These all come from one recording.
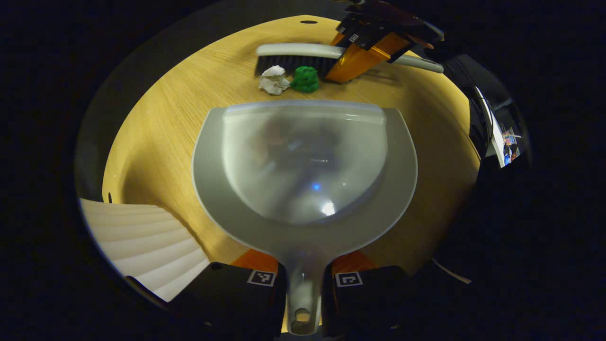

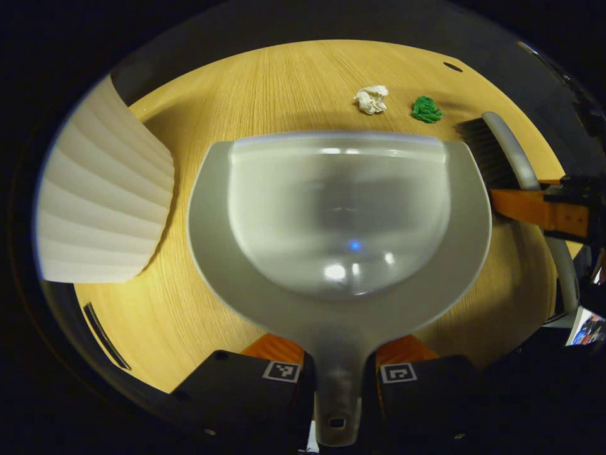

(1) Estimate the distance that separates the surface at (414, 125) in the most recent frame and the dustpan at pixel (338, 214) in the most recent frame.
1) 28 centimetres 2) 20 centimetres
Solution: 1
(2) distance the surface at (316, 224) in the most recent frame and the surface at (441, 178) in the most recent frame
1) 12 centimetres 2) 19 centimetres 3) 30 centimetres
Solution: 1
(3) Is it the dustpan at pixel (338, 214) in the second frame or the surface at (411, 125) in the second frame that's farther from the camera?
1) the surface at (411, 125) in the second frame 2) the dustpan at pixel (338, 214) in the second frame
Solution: 1
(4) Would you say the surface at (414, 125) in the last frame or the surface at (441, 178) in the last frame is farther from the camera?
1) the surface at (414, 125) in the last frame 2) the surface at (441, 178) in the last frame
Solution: 1
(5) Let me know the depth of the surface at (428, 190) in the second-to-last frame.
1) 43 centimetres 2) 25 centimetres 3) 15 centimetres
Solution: 2
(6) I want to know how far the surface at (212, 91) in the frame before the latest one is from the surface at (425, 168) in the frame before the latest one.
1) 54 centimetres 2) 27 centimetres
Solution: 1
